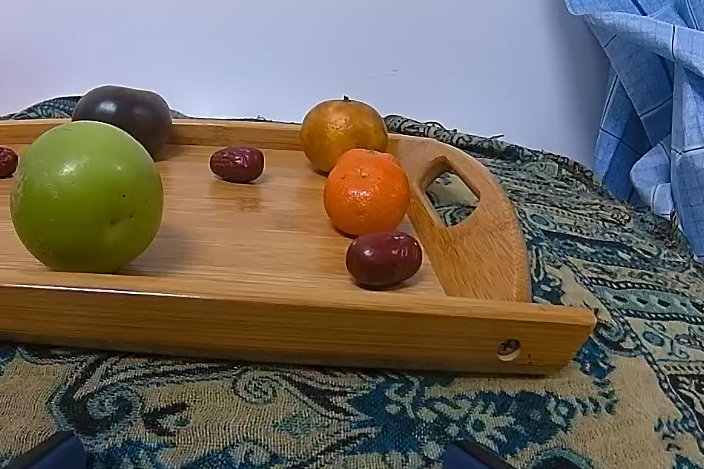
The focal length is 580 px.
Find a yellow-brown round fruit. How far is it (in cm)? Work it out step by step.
Position in the image: (338, 127)
Endpoints: (301, 146), (381, 116)
Apparent size = sqrt((381 - 301)^2 + (146 - 116)^2) = 85 px
Physical size ≈ 5.1 cm
Depth = focal length * physical size / apparent size = 580 * 5.1 / 85 = 34.8 cm
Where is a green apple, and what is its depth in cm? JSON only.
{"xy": [86, 193], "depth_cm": 18.6}
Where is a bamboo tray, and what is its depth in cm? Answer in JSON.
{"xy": [218, 307], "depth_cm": 17.6}
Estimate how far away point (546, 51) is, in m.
0.631
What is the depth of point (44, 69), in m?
0.662
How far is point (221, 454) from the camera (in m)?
0.157
